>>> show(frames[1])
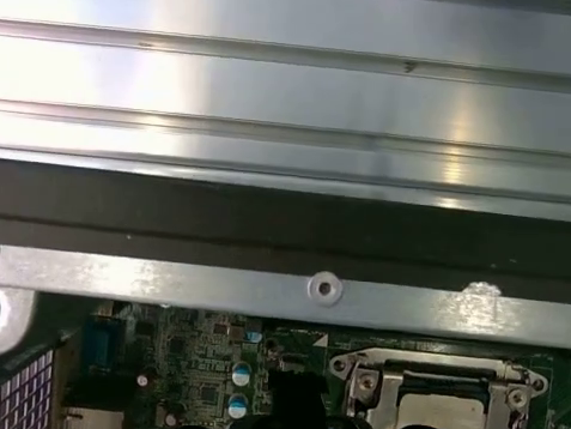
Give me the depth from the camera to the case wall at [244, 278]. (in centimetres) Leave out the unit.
6.9

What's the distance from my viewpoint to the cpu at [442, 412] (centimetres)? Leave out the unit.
21.8

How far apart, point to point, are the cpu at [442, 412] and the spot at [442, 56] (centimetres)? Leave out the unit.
17.5

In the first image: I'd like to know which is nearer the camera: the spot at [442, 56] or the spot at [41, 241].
spot at [41, 241]

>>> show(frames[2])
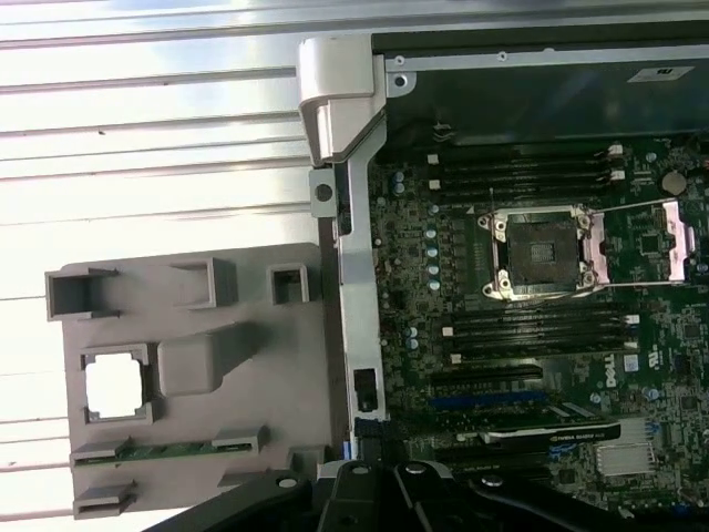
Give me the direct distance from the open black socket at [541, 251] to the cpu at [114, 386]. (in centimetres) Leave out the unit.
35.9

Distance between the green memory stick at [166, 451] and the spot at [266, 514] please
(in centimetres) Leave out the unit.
29.6

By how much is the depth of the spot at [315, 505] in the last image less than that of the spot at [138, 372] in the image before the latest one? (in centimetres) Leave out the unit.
11.2

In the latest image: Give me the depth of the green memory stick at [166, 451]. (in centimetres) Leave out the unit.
34.7

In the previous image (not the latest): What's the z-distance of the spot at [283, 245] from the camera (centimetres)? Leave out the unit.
6.9

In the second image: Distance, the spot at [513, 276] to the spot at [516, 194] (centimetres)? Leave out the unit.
6.8

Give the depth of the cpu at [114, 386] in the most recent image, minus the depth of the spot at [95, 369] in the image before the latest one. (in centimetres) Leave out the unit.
13.1

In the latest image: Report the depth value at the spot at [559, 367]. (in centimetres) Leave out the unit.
35.6

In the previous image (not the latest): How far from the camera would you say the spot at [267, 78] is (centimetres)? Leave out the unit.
24.0

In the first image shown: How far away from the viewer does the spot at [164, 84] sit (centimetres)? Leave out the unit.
23.4

